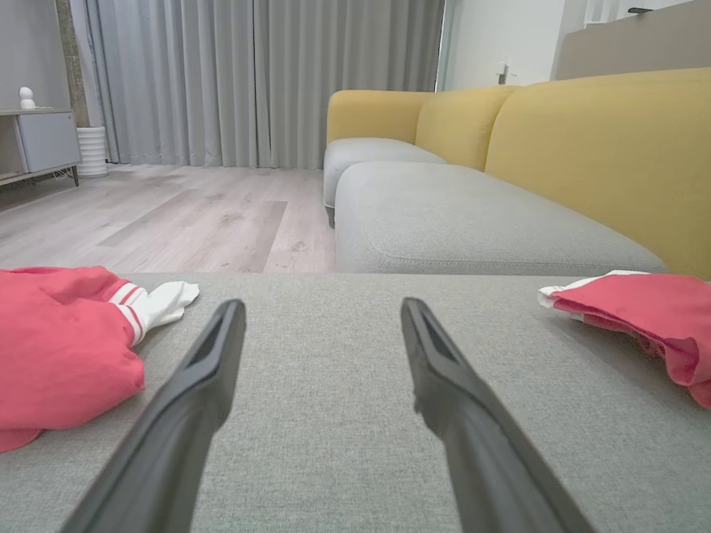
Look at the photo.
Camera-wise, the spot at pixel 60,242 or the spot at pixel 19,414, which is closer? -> the spot at pixel 19,414
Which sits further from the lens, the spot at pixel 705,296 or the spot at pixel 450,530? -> the spot at pixel 705,296
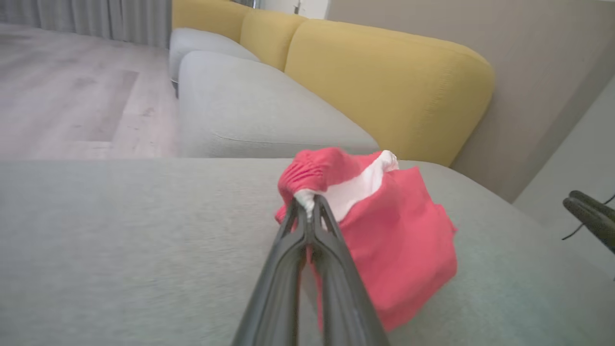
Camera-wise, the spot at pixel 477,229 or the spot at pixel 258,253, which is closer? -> the spot at pixel 258,253
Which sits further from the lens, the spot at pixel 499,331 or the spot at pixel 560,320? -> the spot at pixel 560,320
